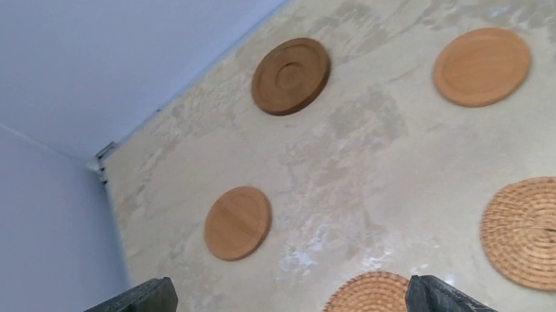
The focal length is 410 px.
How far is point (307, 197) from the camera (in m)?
0.446
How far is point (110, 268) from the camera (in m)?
0.541
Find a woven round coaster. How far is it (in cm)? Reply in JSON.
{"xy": [551, 228], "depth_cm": 32.6}
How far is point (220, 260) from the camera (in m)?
0.467
